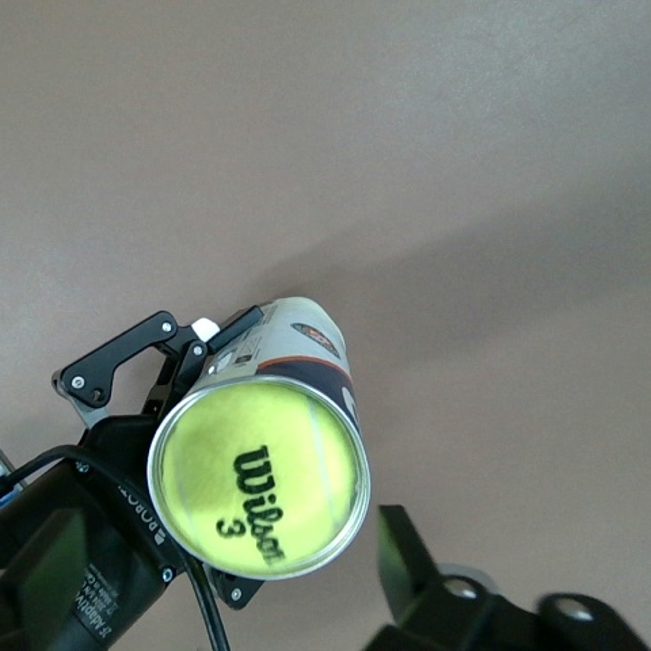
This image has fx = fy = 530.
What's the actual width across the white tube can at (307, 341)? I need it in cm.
Looks like 6.8 centimetres.
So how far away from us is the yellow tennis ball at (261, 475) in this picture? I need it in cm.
The yellow tennis ball at (261, 475) sits about 16.6 centimetres away.
